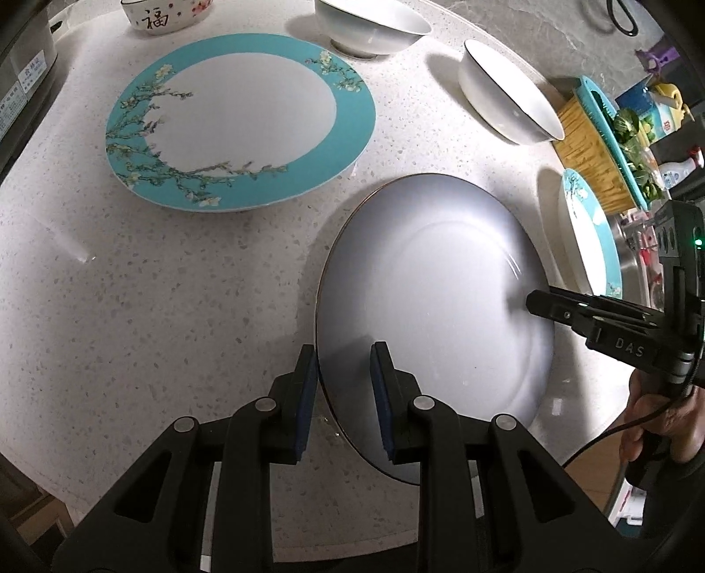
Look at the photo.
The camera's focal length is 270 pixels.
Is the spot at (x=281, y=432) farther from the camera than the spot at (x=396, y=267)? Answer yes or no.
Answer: No.
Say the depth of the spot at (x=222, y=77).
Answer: The depth of the spot at (x=222, y=77) is 5.9 inches.
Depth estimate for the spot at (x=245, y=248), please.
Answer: The range from the camera to the spot at (x=245, y=248) is 5.3 inches.
